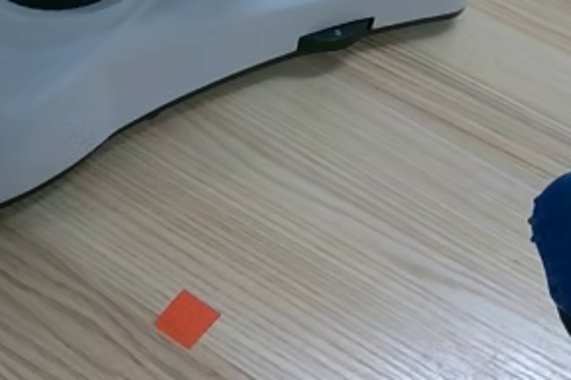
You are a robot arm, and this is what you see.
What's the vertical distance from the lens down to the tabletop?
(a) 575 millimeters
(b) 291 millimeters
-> (b) 291 millimeters
